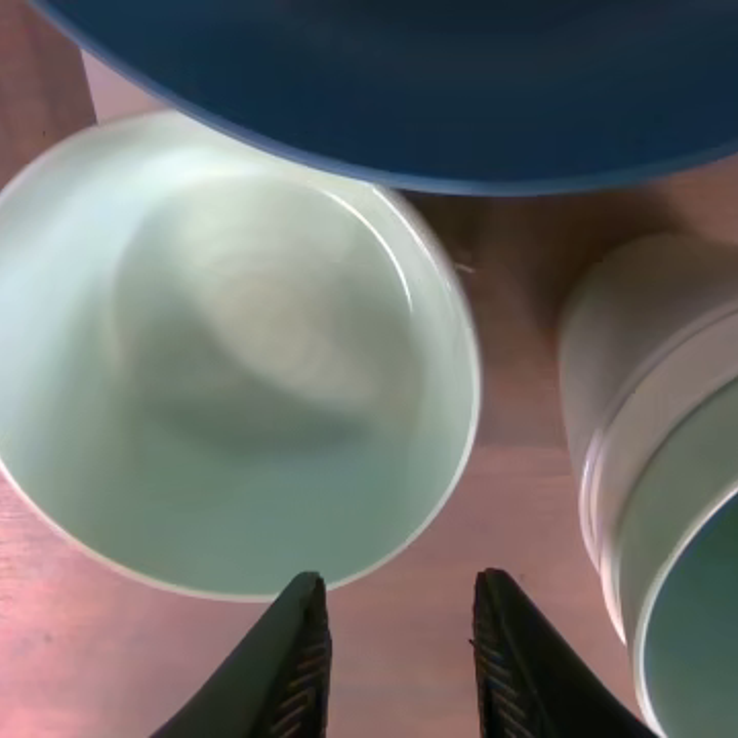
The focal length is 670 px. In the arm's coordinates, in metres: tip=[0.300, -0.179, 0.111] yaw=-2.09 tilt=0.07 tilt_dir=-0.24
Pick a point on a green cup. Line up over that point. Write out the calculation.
Green cup: at (216, 329)
Spot straight below the gripper: (412, 335)
Error right in the picture ~ -0.061 m
Error up in the picture ~ 0.000 m
Picture right, in the arm's axes = (cos(yaw), sin(yaw)) = (cos(-2.09), sin(-2.09)) = (-0.496, -0.868)
Picture up, in the arm's axes = (-sin(yaw), cos(yaw)) = (0.868, -0.496)
Move = error right * picture right + error up * picture up = -0.061 * (-0.496, -0.868) + 0.000 * (0.868, -0.496) = (0.030, 0.053) m
Goal = tip + move = (0.300, -0.179) + (0.030, 0.053) = (0.330, -0.126) m
Length of the move = sqrt(0.030**2 + 0.053**2) = 0.061 m
Already lined up (within 0.02 m)? 0.061 >= 0.02, so no
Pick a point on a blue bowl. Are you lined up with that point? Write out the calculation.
Blue bowl: at (435, 95)
Spot straight below the gripper: (412, 335)
Error right in the picture ~ 0.005 m
Error up in the picture ~ 0.067 m
Picture right, in the arm's axes = (cos(yaw), sin(yaw)) = (cos(-2.09), sin(-2.09)) = (-0.496, -0.868)
Picture up, in the arm's axes = (-sin(yaw), cos(yaw)) = (0.868, -0.496)
Move = error right * picture right + error up * picture up = 0.005 * (-0.496, -0.868) + 0.067 * (0.868, -0.496) = (0.056, -0.038) m
Goal = tip + move = (0.300, -0.179) + (0.056, -0.038) = (0.356, -0.217) m
Length of the move = sqrt(0.056**2 + (-0.038)**2) = 0.068 m
Lined up (within 0.02 m)? 0.068 >= 0.02, so no
